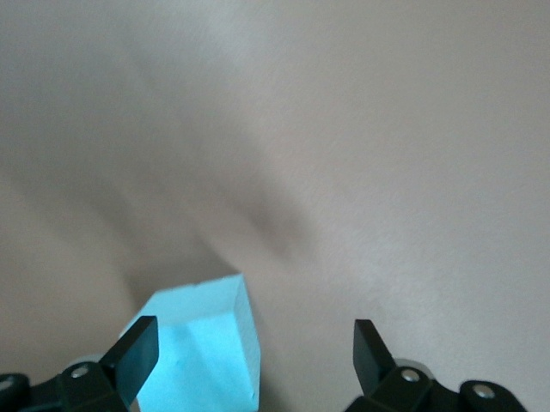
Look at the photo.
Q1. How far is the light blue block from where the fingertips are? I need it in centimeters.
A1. 3.2 cm

